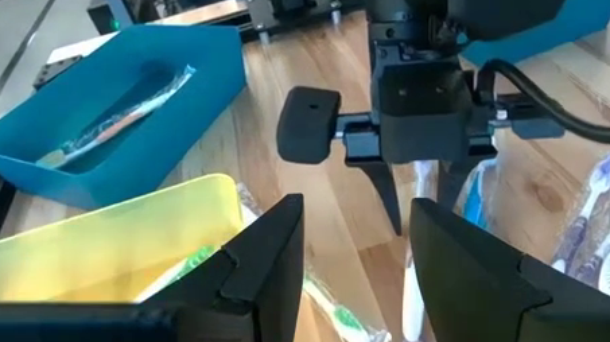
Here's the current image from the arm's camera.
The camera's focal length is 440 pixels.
how to center the jaws on the yellow bin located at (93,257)? left or right, up or down, how much
Options: left: 18.9 centimetres / up: 14.3 centimetres | right: 18.9 centimetres / down: 14.3 centimetres | left: 18.9 centimetres / down: 14.3 centimetres | right: 18.9 centimetres / up: 14.3 centimetres
left: 18.9 centimetres / down: 14.3 centimetres
Find: distance between gripper tips and the toothbrush located at (602,178).
Options: 29.8 centimetres | 64.0 centimetres | 137.1 centimetres
29.8 centimetres
Along the tool's pointing axis, how far past the tip is the yellow bin?
Options: 19.5 centimetres | 4.8 centimetres | 9.7 centimetres
19.5 centimetres
